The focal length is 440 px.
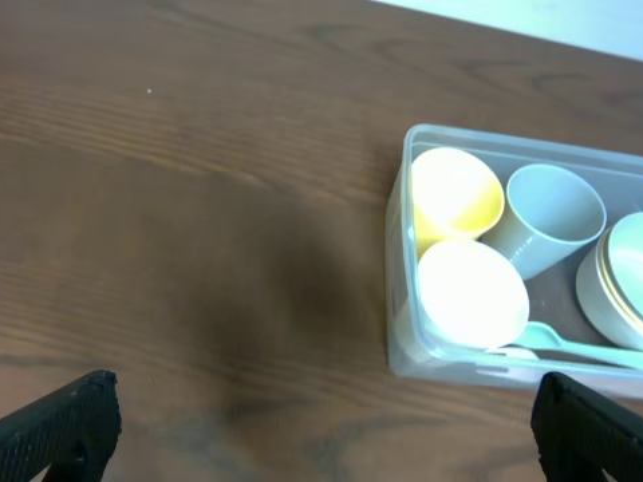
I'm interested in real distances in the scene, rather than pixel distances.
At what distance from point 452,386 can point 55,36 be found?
1.735 ft

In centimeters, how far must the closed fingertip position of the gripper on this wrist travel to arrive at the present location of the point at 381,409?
24.9

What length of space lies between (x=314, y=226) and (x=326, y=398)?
0.487 ft

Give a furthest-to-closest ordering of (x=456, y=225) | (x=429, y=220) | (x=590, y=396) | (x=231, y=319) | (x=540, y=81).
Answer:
(x=540, y=81)
(x=456, y=225)
(x=231, y=319)
(x=429, y=220)
(x=590, y=396)

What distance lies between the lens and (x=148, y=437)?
0.954 ft

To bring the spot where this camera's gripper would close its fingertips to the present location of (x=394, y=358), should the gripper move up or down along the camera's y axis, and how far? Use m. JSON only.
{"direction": "down", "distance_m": 0.053}

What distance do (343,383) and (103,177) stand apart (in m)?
0.274

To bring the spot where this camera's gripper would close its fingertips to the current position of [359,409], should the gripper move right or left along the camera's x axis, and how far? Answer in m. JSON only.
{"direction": "right", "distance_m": 0.029}

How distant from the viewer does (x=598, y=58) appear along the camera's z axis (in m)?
0.594

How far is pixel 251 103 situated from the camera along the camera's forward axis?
45.8 cm

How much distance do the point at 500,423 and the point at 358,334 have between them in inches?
4.97

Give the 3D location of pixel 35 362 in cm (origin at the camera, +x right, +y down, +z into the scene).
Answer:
(-20.1, 8.5, 30.3)

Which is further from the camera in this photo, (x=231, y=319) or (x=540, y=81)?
(x=540, y=81)

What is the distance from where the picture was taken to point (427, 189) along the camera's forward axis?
1.229 feet

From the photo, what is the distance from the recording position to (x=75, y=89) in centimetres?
43.4

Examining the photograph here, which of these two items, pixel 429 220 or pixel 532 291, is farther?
pixel 532 291

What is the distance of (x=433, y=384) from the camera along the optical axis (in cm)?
33.7

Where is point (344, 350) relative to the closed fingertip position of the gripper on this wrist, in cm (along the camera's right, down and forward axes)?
(1.9, 5.2, 24.6)

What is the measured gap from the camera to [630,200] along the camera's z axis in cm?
38.6

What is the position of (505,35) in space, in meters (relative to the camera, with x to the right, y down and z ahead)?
(0.250, -0.279, 0.587)

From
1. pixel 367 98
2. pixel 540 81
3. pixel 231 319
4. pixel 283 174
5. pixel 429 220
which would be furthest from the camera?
pixel 540 81

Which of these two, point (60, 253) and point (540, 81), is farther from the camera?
point (540, 81)

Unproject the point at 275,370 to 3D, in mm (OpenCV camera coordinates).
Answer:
(-35, 97, 326)

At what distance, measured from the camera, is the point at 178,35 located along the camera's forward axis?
1.623 feet

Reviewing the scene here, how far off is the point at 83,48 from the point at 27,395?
36.0cm

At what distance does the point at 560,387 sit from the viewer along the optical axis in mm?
86

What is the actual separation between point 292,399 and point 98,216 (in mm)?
222
